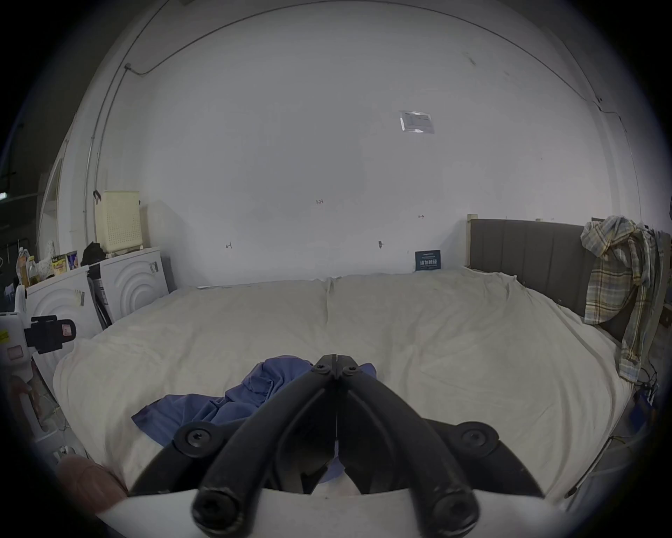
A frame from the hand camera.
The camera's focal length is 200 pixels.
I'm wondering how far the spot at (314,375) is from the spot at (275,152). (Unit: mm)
1297 mm

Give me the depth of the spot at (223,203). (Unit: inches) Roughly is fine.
45 in

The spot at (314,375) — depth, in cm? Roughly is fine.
9 cm

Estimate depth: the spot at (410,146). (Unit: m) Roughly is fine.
1.02 m

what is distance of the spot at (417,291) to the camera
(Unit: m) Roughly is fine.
0.79 m

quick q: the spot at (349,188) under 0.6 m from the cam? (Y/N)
N

